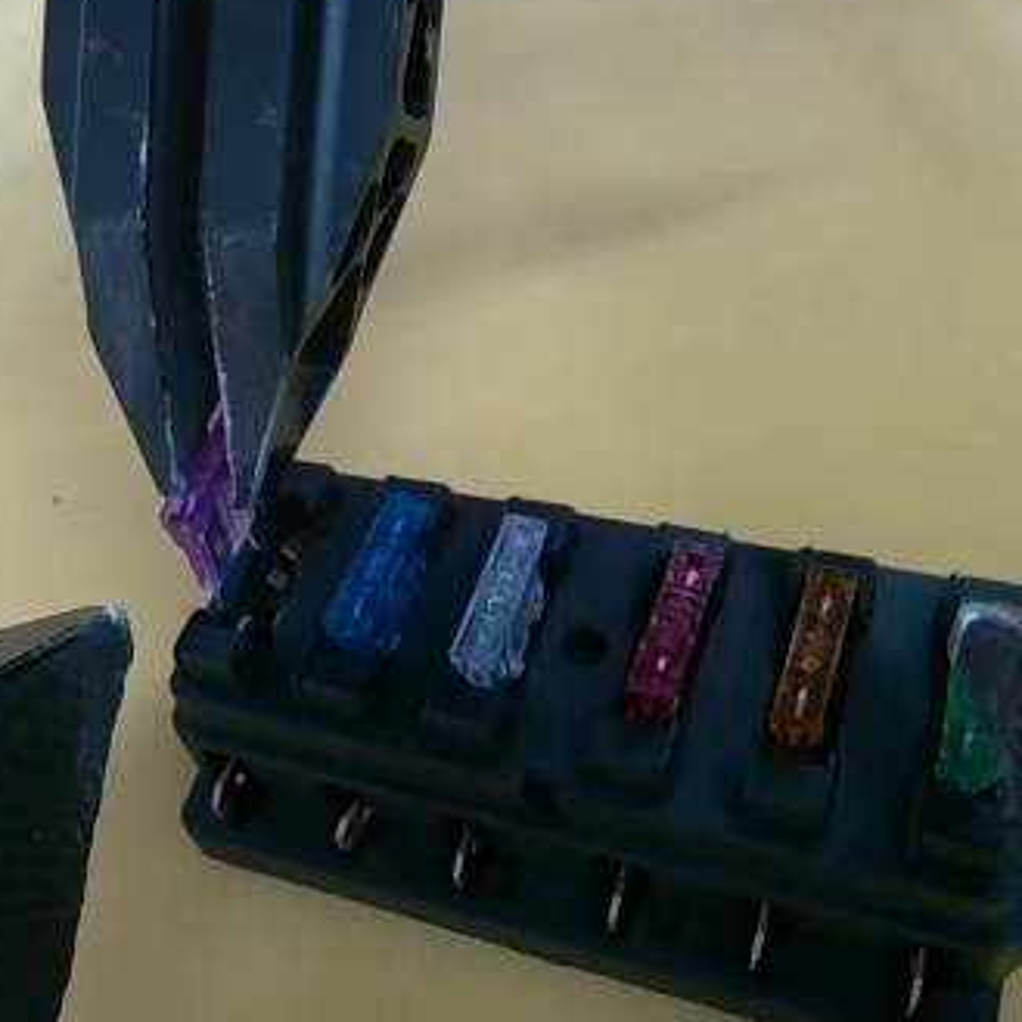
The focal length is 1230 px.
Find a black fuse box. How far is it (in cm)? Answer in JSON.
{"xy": [830, 893], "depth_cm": 11.8}
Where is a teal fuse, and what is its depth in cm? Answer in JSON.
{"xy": [492, 644], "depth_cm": 13.1}
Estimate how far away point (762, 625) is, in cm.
13.2
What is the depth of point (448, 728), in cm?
12.7
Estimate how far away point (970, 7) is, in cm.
23.7
